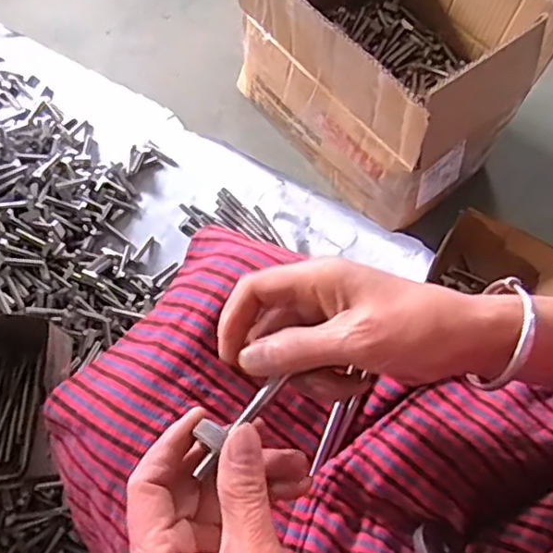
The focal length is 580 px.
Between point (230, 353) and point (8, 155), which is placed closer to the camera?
point (230, 353)

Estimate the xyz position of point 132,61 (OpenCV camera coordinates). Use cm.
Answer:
(-24.0, -36.1, 94.6)

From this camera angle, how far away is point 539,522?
344 mm

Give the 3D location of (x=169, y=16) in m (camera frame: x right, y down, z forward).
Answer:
(-0.188, -0.460, 0.991)

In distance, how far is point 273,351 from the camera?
11.32 inches

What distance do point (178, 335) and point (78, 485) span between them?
113mm

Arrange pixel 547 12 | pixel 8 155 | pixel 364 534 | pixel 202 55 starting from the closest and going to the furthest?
pixel 364 534
pixel 547 12
pixel 8 155
pixel 202 55

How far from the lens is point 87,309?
0.71m

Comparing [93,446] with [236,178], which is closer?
[93,446]

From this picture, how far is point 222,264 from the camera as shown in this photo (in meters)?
0.41

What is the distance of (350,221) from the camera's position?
2.726 feet

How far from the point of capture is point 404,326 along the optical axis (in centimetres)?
27.6

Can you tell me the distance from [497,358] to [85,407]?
0.810 feet

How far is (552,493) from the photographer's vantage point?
1.174ft

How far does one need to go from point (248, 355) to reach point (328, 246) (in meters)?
0.54

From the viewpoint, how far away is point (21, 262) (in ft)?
2.36

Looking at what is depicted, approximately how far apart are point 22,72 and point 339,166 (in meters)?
0.55

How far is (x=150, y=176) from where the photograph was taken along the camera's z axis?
86.2 centimetres

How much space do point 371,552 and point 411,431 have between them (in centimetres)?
7.1

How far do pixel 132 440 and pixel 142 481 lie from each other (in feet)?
0.32

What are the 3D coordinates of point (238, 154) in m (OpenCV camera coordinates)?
(-0.058, -0.187, 0.867)

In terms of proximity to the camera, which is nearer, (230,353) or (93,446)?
(230,353)

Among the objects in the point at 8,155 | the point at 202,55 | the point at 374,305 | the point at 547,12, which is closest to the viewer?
the point at 374,305
